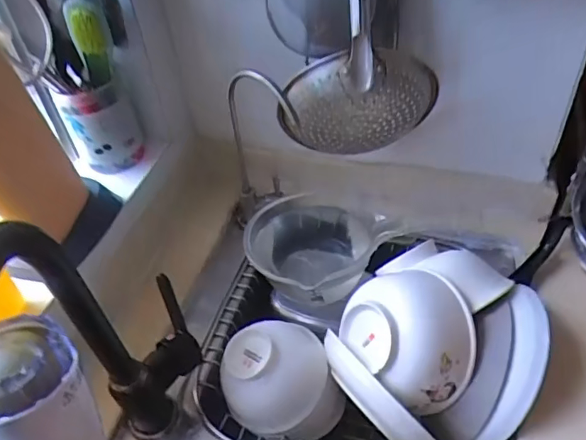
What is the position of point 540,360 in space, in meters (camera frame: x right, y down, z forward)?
(0.232, 0.131, 0.499)

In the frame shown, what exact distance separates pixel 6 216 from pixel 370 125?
38.5 centimetres

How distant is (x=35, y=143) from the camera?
0.531 meters

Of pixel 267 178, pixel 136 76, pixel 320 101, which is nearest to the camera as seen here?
pixel 320 101

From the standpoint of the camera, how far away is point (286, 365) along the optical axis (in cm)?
55.8

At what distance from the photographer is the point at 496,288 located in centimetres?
57.7

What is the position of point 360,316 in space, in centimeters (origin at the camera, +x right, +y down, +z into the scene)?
(6.7, 9.5, 52.8)

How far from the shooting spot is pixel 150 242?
2.691 feet

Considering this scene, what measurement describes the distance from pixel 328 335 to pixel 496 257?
26.9 centimetres

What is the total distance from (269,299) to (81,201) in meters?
0.261

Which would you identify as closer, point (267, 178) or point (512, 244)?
point (512, 244)

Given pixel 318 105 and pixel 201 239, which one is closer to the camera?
pixel 318 105

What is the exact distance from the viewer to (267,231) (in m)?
0.700

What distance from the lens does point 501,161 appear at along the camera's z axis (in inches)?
31.89

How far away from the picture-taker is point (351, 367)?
1.726 feet

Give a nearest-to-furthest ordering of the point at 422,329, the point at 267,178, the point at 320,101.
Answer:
1. the point at 422,329
2. the point at 320,101
3. the point at 267,178

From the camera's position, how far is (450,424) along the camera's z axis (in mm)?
527

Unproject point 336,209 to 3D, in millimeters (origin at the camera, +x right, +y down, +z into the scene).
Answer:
(60, -15, 733)

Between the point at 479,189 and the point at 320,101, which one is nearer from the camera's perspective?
the point at 320,101

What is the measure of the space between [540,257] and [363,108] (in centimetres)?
28.2

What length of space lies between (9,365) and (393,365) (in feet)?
1.100

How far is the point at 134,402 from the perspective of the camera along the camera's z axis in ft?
1.658

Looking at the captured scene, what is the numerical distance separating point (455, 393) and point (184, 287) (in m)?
0.472
